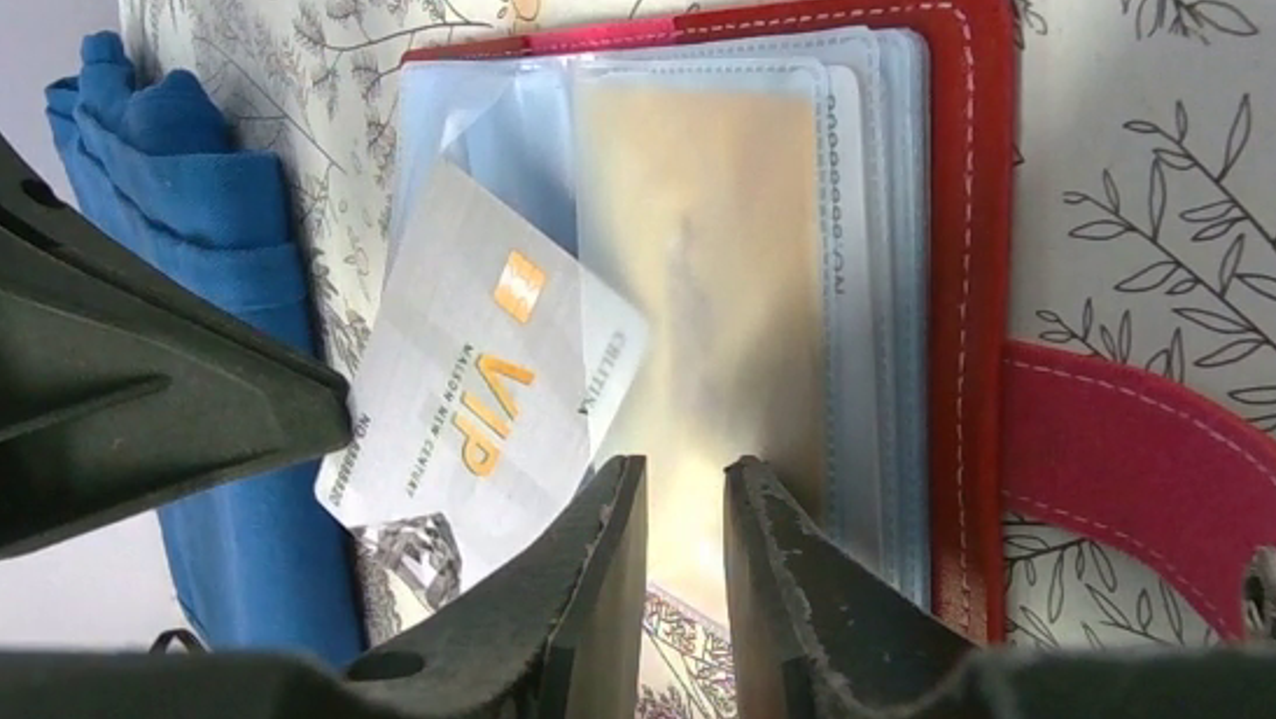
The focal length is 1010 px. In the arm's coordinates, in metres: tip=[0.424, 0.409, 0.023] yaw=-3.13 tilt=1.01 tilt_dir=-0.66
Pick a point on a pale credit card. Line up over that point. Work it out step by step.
Pale credit card: at (505, 346)
Spot straight below the gripper: (725, 457)
Gap right in the picture ≈ -0.049 m
Gap up in the picture ≈ 0.008 m
Picture right, in the arm's axes = (cos(yaw), sin(yaw)) = (cos(-3.13), sin(-3.13)) = (-1.000, -0.012)
Picture up, in the arm's axes = (-sin(yaw), cos(yaw)) = (0.012, -1.000)
Move = gap right × picture right + gap up × picture up = -0.049 × (-1.000, -0.012) + 0.008 × (0.012, -1.000) = (0.049, -0.007) m
New position = tip + move = (0.424, 0.409) + (0.049, -0.007) = (0.473, 0.402) m
Distance to move = √(0.049² + (-0.007)²) = 0.049 m
Lined up before moving (within 0.02 m)? 0.049 ≥ 0.02, so no
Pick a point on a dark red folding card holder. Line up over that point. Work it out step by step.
Dark red folding card holder: at (1076, 442)
Spot straight below the gripper: (725, 457)
Gap right in the picture ≈ 0.052 m
Gap up in the picture ≈ 0.018 m
Picture right, in the arm's axes = (cos(yaw), sin(yaw)) = (cos(-3.13), sin(-3.13)) = (-1.000, -0.012)
Picture up, in the arm's axes = (-sin(yaw), cos(yaw)) = (0.012, -1.000)
Move = gap right × picture right + gap up × picture up = 0.052 × (-1.000, -0.012) + 0.018 × (0.012, -1.000) = (-0.052, -0.019) m
New position = tip + move = (0.424, 0.409) + (-0.052, -0.019) = (0.372, 0.390) m
Distance to move = √((-0.052)² + (-0.019)²) = 0.055 m
Lined up before moving (within 0.02 m)? 0.055 ≥ 0.02, so no
